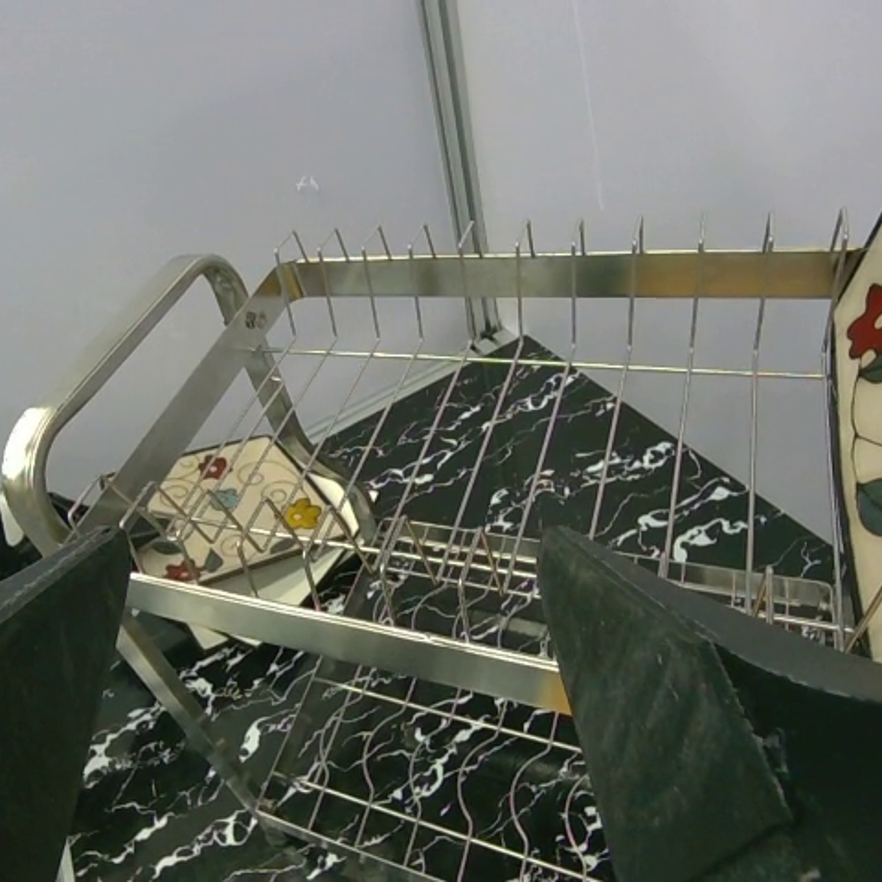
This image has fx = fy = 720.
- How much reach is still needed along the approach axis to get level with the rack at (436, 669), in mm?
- 24 millimeters forward.
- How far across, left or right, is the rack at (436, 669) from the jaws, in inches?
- About 1.4 inches to the right.
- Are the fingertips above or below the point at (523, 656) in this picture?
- In the picture, the fingertips are above the point at (523, 656).
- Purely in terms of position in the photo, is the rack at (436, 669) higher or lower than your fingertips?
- In the photo, the rack at (436, 669) appears lower than the fingertips.
